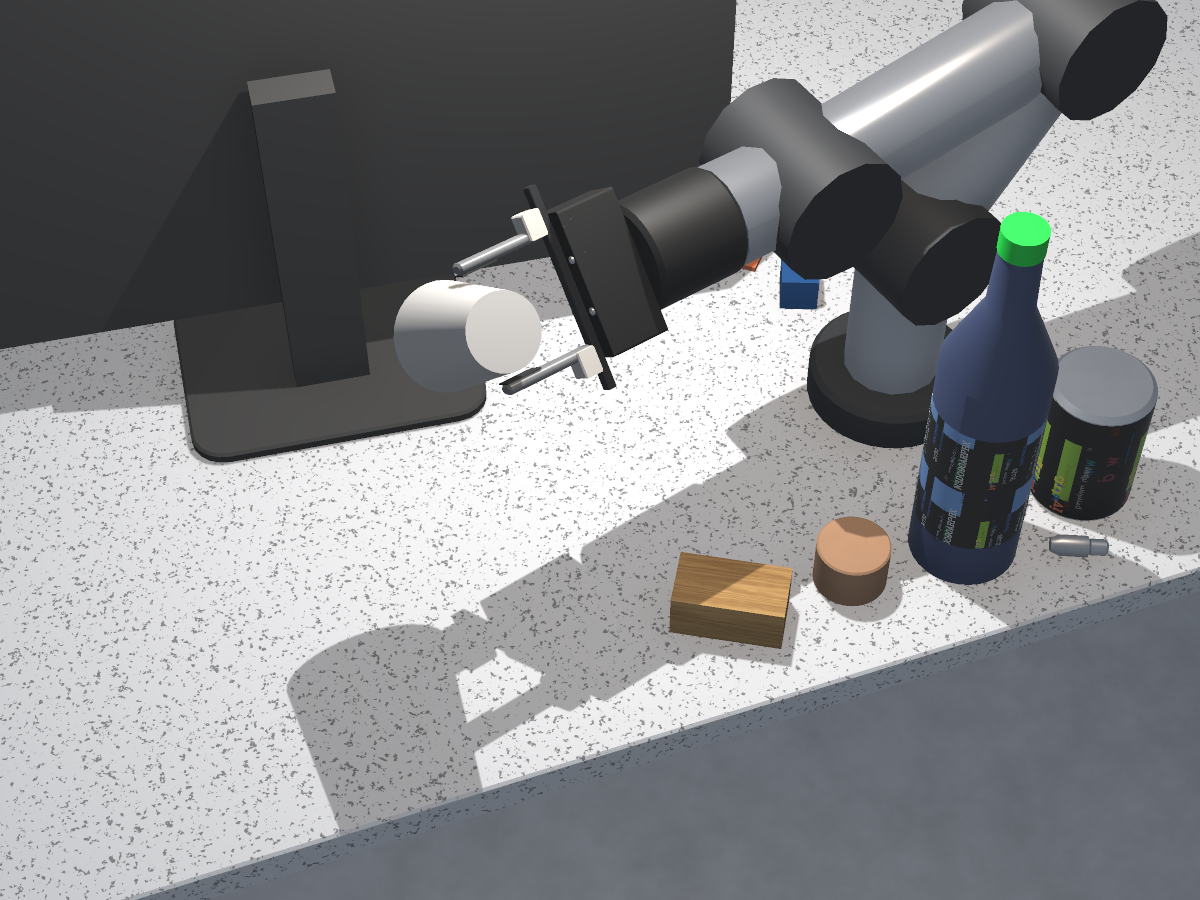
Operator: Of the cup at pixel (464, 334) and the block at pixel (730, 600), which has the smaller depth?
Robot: The cup.
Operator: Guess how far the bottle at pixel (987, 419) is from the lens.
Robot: 1.35 m.
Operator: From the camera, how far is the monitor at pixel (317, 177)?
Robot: 1.44 m.
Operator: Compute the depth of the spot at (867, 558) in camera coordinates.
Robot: 1.44 m.
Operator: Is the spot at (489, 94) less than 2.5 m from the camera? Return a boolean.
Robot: True
